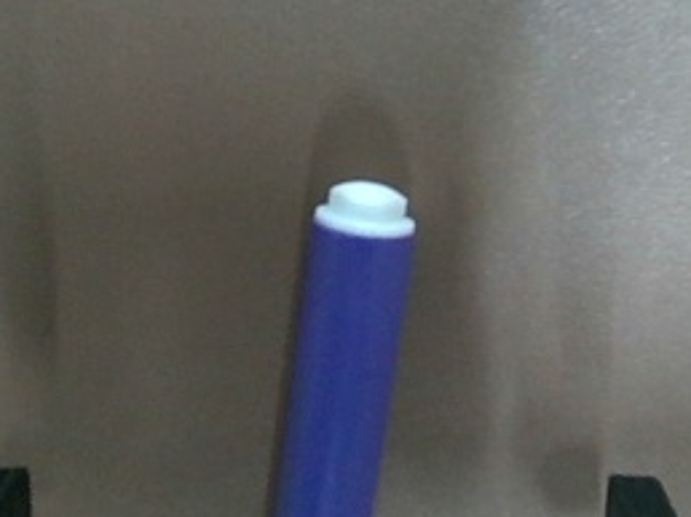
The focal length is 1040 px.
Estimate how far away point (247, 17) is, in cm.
15.7
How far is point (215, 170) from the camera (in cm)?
15.9
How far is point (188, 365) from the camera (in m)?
0.162
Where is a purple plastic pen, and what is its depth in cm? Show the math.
Position in the image: (362, 231)
Opposite edges: (281, 458), (380, 471)
Apparent size = sqrt((380 - 281)**2 + (471 - 458)**2) = 100 px
Actual size ~ 1.5 cm
Depth = focal length * actual size / apparent size = 1040 * 1.5 / 100 = 15.6 cm
